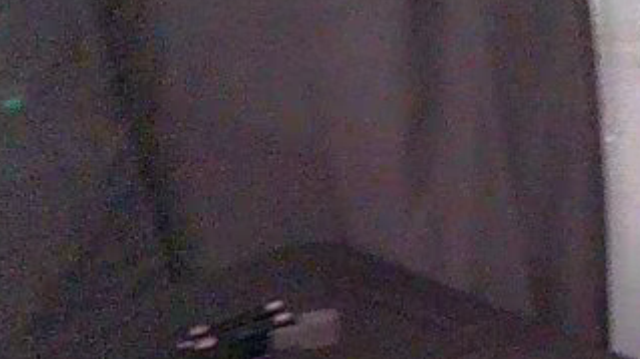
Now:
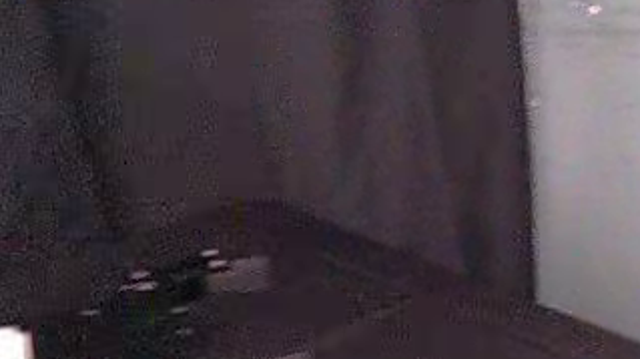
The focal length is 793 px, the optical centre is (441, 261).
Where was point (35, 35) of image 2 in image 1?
[97, 71]
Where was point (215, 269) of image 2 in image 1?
[280, 324]
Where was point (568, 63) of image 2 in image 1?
out of view
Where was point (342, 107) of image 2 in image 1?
[407, 143]
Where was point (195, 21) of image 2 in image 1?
[259, 55]
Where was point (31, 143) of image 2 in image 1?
[91, 182]
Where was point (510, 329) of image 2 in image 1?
out of view
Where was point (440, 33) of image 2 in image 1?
[510, 65]
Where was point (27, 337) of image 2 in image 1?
out of view
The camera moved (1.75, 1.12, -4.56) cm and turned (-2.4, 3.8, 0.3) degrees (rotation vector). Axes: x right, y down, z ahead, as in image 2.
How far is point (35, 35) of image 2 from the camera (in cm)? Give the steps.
In image 1: (97, 71)
Lens distortion: small
With the camera's turn undone = (97, 71) rotated by (2.4, -3.8, -0.3) degrees = (27, 31)
Shift in x = 27 - 35 = -8 px, too small to triangulate
Depth ~ 71.5 cm
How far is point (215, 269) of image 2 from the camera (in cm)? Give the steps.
In image 1: (280, 324)
Lens distortion: small
With the camera's turn undone = (280, 324) rotated by (2.4, -3.8, -0.3) degrees = (225, 292)
Shift in y = 292 - 269 = 23 px
Pixels from centre = 292 - 261 = 31 px
Depth = (focal length * move down - pixels from centre * move ahead) / shift = (793 * 1.12 - 31 * (-4.56)) / 23 = (888.16 - (-141.36)) / 23 = 1029.52 / 23 = 44.8 cm
